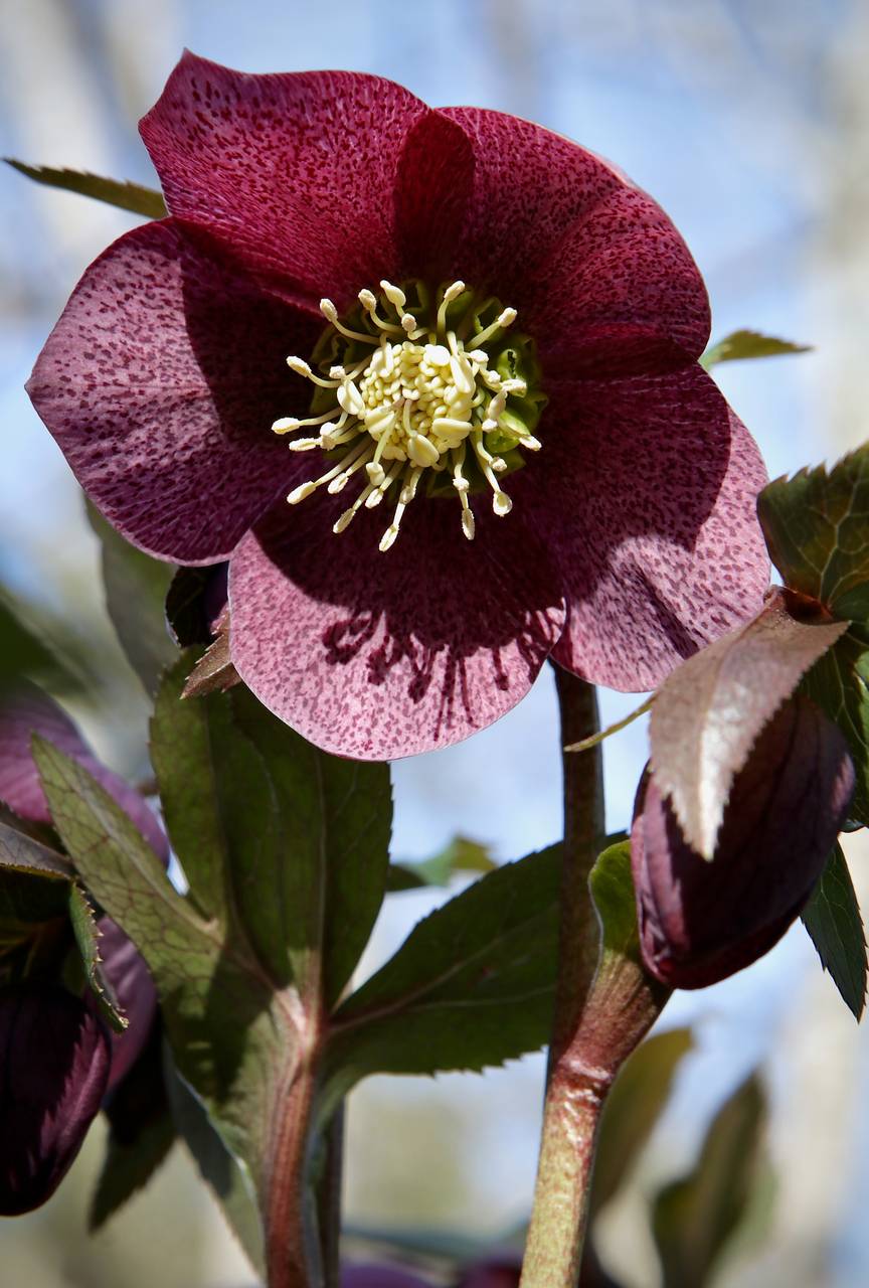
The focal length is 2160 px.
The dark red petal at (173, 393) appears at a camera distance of 21 centimeters.
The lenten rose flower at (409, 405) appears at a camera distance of 21 centimeters.
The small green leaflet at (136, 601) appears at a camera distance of 24 centimeters.
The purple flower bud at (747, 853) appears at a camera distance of 17 centimeters.
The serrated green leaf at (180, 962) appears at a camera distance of 21 centimeters.
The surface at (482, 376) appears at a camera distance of 22 centimeters.
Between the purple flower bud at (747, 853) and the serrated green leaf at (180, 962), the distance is 7 centimeters.
